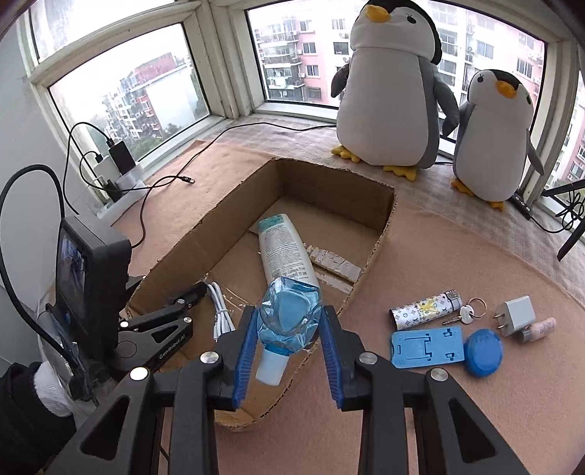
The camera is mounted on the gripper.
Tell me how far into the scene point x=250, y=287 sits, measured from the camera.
approximately 25.2 centimetres
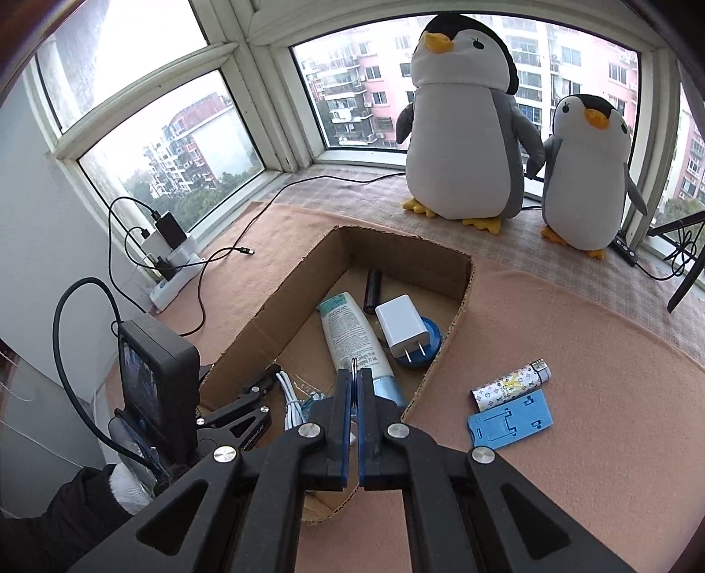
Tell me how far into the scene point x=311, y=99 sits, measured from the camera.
approximately 48.2 centimetres
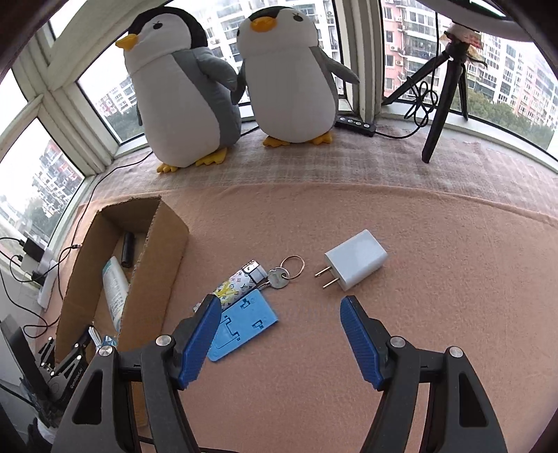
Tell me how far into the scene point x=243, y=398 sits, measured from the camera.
approximately 15.3 centimetres
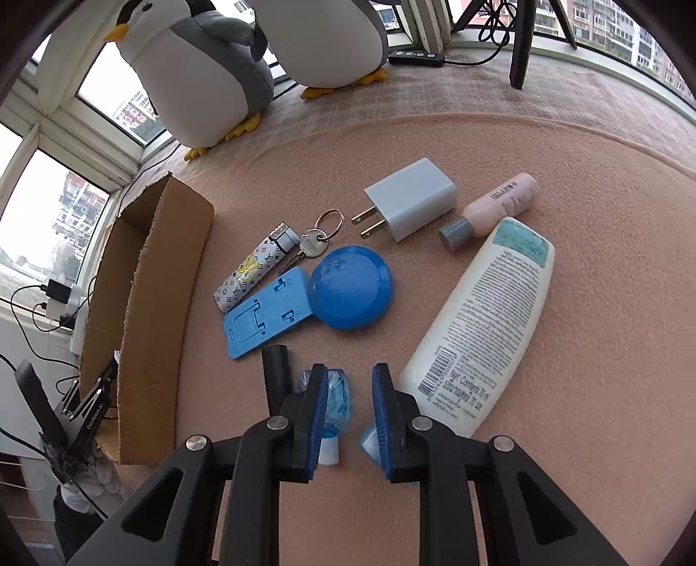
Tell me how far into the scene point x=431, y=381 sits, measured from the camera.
approximately 10.8 centimetres
